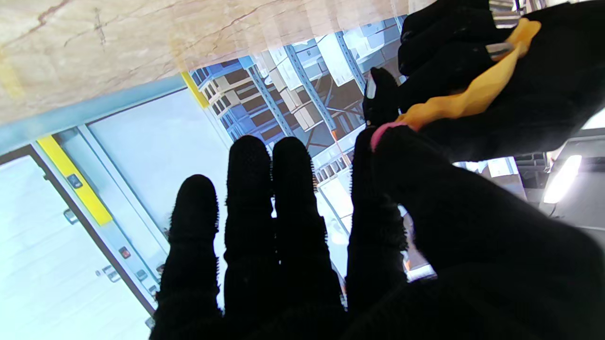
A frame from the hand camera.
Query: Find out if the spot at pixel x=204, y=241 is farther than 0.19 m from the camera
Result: No.
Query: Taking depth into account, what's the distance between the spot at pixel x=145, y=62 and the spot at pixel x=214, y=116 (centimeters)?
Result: Around 14.3 cm.
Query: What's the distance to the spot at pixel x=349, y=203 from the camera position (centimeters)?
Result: Around 56.1 cm.
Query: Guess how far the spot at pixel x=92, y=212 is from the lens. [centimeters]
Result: Around 36.4 cm.
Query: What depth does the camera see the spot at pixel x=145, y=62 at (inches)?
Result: Around 12.8 in.
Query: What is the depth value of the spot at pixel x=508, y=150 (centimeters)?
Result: Around 11.6 cm.
